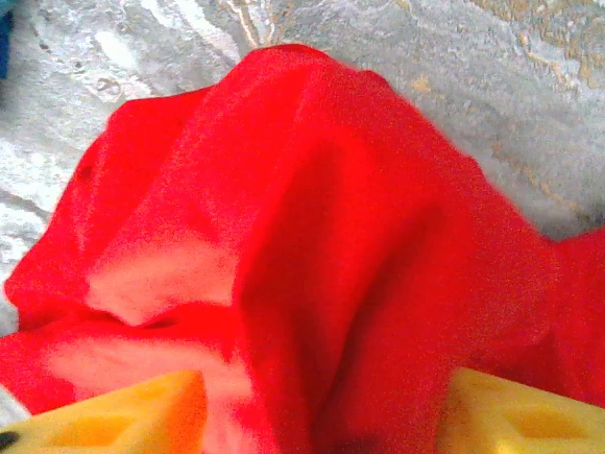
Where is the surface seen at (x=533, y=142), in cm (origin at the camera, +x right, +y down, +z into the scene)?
(10.5, -3.8, 18.2)

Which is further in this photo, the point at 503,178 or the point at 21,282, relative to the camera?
the point at 21,282

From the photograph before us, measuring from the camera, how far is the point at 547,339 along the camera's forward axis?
15.5cm

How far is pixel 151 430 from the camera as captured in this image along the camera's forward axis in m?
0.067

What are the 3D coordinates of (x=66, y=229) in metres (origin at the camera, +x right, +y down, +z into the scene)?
(-0.168, 0.002, 0.292)

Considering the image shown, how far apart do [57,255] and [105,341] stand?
9.6 centimetres

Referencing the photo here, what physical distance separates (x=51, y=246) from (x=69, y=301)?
0.042 metres

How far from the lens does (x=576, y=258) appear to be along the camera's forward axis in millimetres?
162

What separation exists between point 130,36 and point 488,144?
0.222 m

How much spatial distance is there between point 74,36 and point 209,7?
109 mm

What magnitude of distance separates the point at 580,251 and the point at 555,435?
0.391ft

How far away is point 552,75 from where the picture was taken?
0.174 meters

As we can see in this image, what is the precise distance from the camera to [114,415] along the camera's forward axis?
7.1cm

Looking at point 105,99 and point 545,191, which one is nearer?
point 545,191

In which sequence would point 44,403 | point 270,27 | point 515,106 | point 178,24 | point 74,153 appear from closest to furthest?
1. point 515,106
2. point 270,27
3. point 178,24
4. point 74,153
5. point 44,403

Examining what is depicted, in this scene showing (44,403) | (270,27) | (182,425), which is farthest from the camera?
(44,403)

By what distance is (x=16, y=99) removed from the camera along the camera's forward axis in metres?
0.311

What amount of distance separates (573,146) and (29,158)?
0.360 metres

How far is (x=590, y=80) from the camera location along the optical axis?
169 millimetres

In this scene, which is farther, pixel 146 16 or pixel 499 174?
pixel 146 16

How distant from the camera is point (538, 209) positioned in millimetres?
186

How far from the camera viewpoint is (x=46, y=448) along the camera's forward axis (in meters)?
0.061

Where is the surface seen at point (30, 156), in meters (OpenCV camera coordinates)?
(-0.209, -0.055, 0.317)
